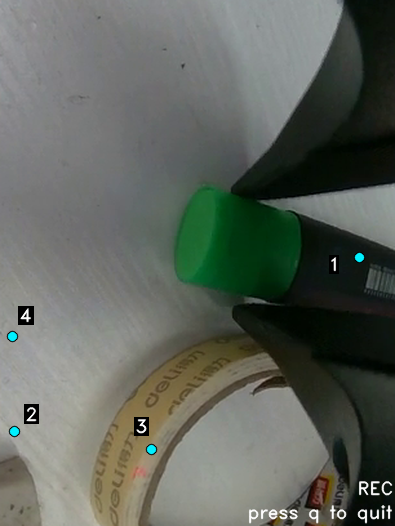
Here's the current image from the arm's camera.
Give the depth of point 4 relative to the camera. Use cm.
11.7 cm
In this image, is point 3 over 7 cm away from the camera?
yes
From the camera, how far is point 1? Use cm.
15.9 cm
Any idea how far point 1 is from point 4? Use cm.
10.4 cm
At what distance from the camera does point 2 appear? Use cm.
12.0 cm
